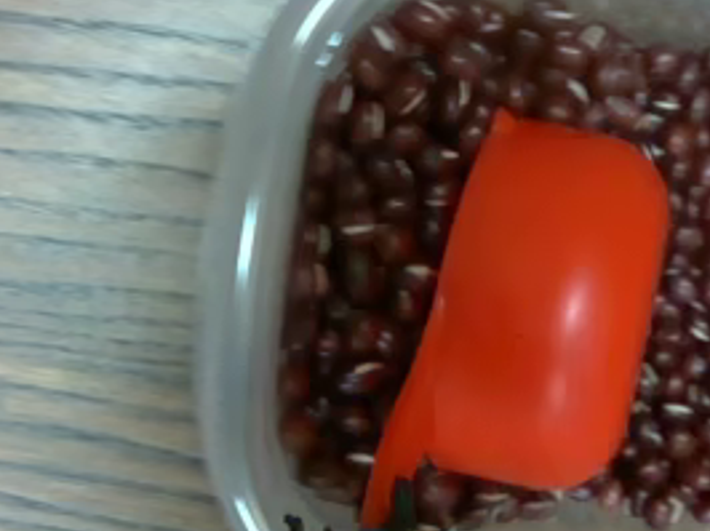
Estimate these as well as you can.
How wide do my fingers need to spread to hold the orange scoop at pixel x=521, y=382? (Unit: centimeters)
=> 3.3 cm
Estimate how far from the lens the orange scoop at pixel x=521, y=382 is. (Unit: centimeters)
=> 12.4 cm
